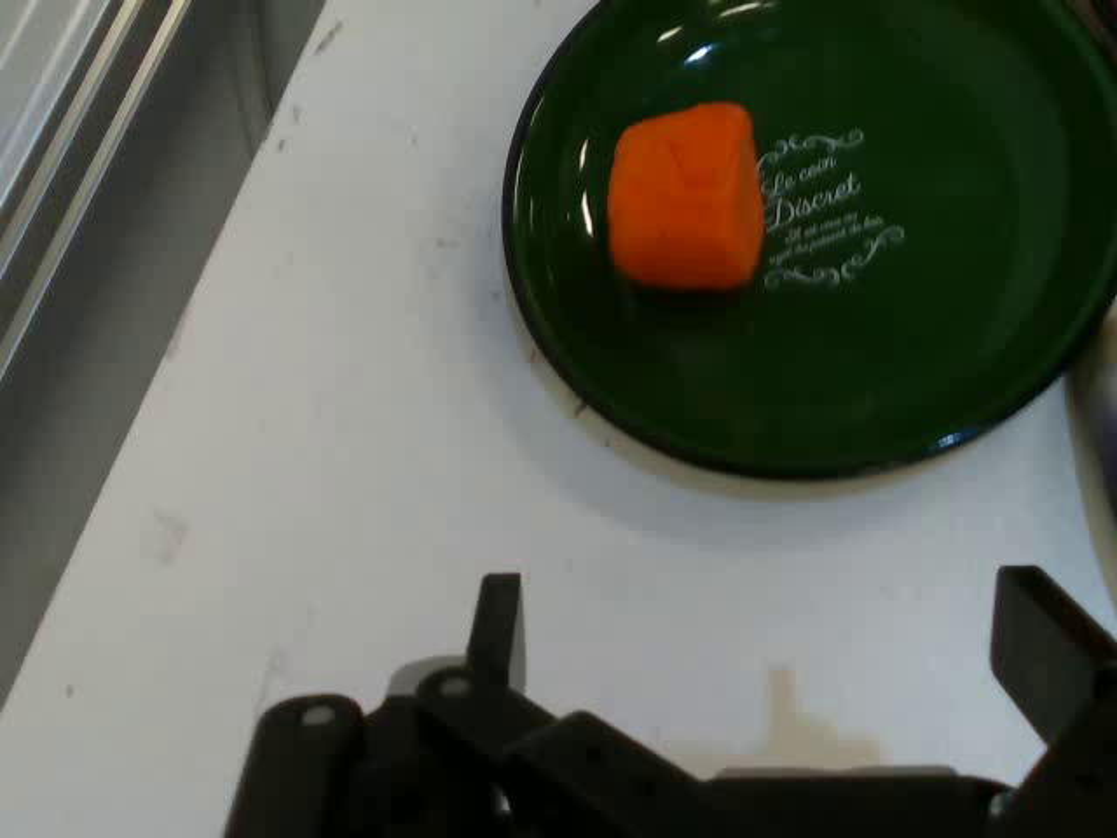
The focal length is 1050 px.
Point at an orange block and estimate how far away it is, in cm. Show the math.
Pixel: (685, 187)
Edges: (686, 110), (686, 288)
Span in the image = 288 - 110 = 178 px
Physical span: about 6.3 cm
Distance = focal length * physical span / span in the image = 1050 * 6.3 / 178 = 37.2 cm
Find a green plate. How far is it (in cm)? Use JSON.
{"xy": [936, 135], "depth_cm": 40.4}
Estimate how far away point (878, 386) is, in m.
0.380
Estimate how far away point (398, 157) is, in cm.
46.3
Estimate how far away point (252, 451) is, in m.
0.441
